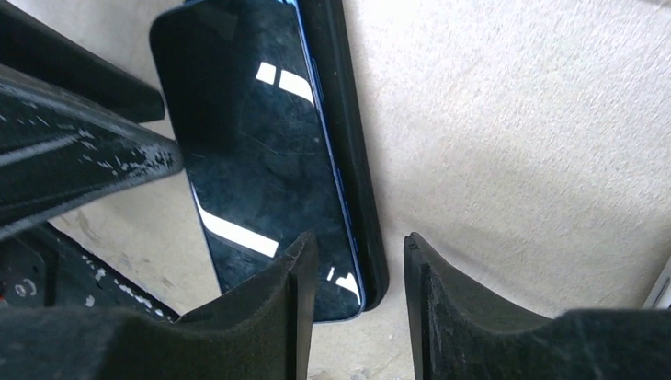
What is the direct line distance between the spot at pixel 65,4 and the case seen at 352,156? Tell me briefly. roughly 18.4 centimeters
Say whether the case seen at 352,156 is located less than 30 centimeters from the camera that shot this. yes
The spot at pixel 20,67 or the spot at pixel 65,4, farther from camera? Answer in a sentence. It would be the spot at pixel 65,4.
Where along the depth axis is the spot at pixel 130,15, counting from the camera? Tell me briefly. Maybe 20.7 centimeters.
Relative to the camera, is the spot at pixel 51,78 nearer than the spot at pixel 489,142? no
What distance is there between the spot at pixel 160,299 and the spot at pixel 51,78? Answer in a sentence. They're about 14.6 centimeters apart.
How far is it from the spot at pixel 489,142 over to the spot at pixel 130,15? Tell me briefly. Straight line: 18.4 centimeters.
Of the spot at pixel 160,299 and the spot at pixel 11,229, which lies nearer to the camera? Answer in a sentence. The spot at pixel 11,229 is nearer.
